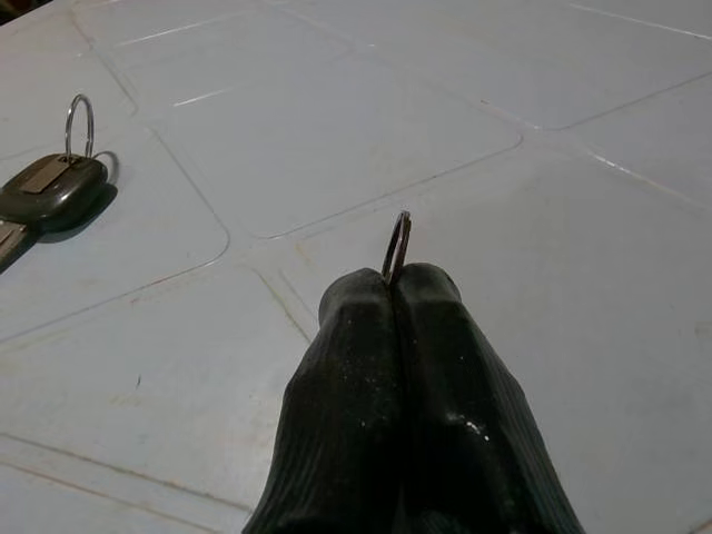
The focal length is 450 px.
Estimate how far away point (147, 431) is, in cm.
10.3
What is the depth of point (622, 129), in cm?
16.3
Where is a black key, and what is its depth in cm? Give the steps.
Location: (51, 190)
Opposite edges: (24, 169), (84, 217)
Apparent size = √((84 - 24)² + (217 - 169)²) = 77 px
Real size ≈ 2.8 cm
Depth = focal length · real size / apparent size = 450 · 2.8 / 77 = 16.4 cm
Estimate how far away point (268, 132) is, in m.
0.189
